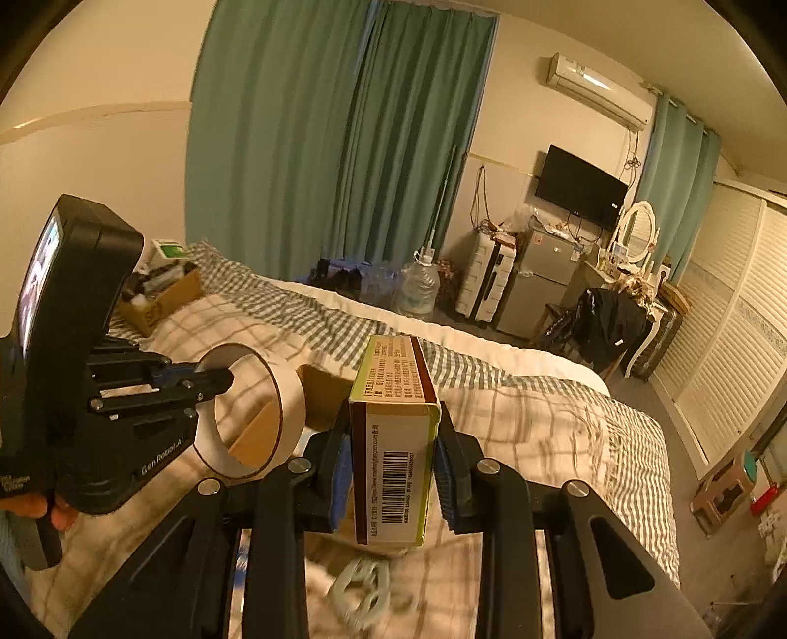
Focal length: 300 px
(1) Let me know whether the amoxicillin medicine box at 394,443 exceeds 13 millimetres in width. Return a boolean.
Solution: True
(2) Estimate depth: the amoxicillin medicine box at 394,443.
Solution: 96 millimetres or so.
